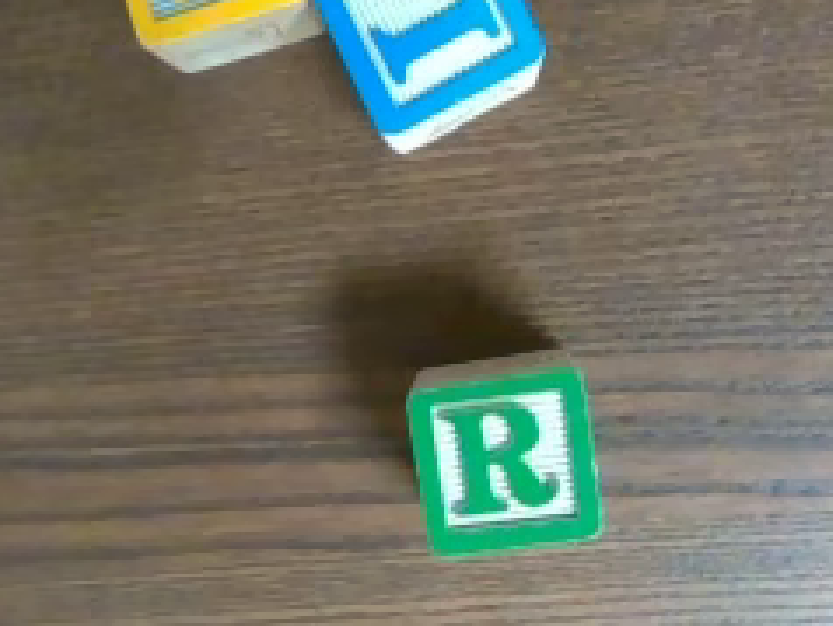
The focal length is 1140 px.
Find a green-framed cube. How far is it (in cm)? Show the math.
Location: (498, 414)
Edge pixels: (492, 361), (518, 552)
Size in the image = sqrt((518 - 492)^2 + (552 - 361)^2) = 193 px
Physical size: about 3.4 cm
Distance from the camera = focal length * physical size / size in the image = 1140 * 3.4 / 193 = 20.1 cm
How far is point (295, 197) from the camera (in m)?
0.226
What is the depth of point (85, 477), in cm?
24.0
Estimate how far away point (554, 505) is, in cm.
19.6
